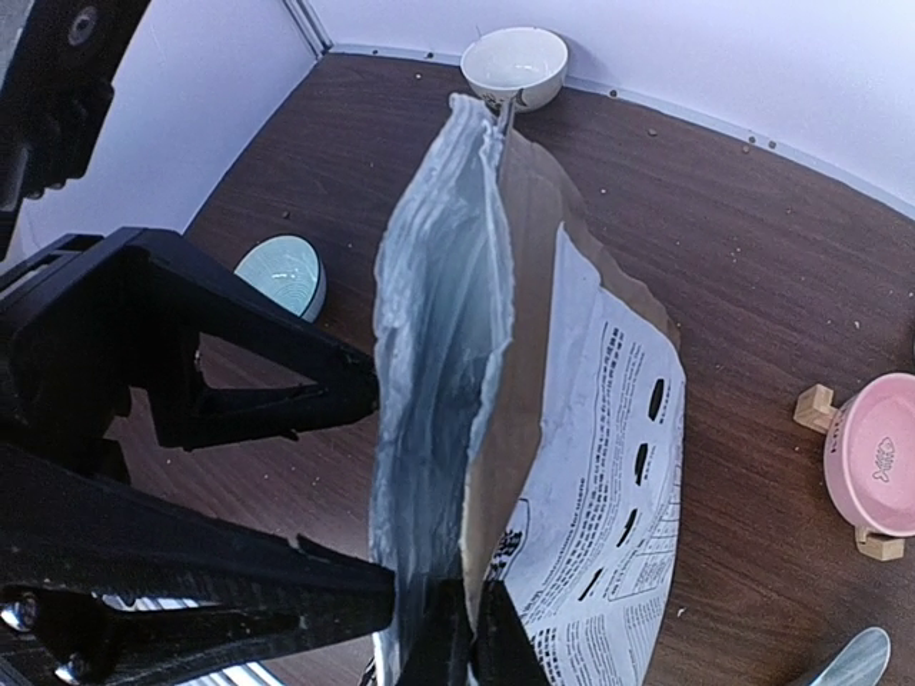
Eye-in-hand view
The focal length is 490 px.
The pink bowl at pixel (868, 453) lies to the gripper's right.
The fingertips would draw level with the pink bowl at pixel (868, 453) after a forward move of 165 millimeters.
